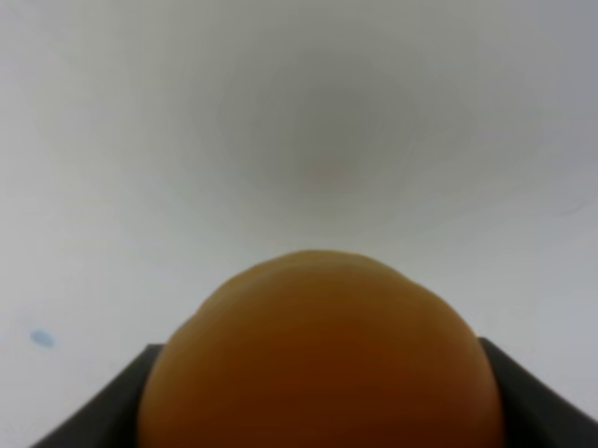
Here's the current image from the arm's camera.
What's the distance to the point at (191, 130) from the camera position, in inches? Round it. About 6 inches.
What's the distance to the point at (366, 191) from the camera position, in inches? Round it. About 7 inches.
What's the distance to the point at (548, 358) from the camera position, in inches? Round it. About 4 inches.
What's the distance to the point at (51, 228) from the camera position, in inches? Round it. About 7 inches.
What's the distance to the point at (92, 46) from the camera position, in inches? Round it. About 6 inches.
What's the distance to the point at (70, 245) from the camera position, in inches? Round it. About 7 inches.
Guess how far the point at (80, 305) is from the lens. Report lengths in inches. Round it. About 8 inches.
